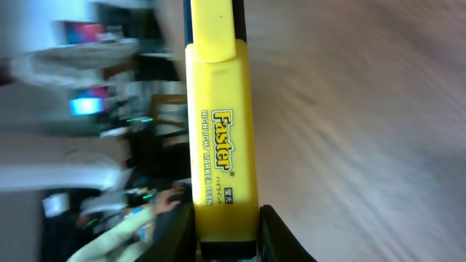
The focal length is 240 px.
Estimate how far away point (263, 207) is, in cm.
8.6
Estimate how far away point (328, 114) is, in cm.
21.9
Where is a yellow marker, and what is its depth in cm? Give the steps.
Position in the image: (217, 68)
Endpoints: (189, 131), (251, 126)
Apparent size = √((251 - 189)² + (131 - 126)²) = 62 px
Actual size ≈ 2.3 cm
Depth = focal length · actual size / apparent size = 240 · 2.3 / 62 = 8.9 cm
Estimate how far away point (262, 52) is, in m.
0.300
